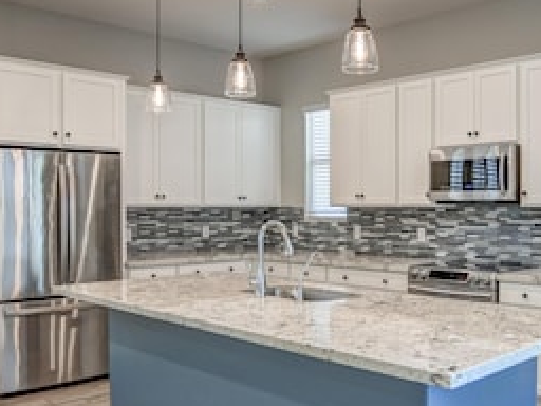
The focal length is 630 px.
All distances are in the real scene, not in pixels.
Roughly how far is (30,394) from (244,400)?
261cm

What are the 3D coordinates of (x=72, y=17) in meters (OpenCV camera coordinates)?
(-1.65, -1.60, 5.91)

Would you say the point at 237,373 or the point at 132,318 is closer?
the point at 237,373

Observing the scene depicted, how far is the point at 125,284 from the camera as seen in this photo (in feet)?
12.9

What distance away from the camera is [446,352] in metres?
1.97

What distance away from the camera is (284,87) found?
6.99 meters

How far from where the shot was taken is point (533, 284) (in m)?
3.87

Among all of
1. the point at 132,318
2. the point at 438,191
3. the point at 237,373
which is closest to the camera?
the point at 237,373

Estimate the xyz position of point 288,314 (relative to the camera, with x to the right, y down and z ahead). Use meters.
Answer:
(0.09, 0.48, 2.74)

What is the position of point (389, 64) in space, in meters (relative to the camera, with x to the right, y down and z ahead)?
(1.13, -1.28, 5.76)

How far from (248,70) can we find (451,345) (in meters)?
1.88

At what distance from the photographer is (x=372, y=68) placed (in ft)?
8.80

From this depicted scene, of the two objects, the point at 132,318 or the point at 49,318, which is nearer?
the point at 132,318

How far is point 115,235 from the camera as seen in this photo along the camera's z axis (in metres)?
5.35

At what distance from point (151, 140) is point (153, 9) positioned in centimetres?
115

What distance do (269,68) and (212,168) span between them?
149 centimetres

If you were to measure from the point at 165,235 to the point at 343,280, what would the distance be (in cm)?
198

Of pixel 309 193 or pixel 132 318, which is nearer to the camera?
pixel 132 318

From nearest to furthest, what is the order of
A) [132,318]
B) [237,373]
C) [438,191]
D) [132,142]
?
[237,373] → [132,318] → [438,191] → [132,142]

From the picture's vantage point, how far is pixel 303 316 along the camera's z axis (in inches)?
106

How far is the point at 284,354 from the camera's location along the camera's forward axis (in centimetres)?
277

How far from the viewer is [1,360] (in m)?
4.93

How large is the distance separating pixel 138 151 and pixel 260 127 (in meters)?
1.39
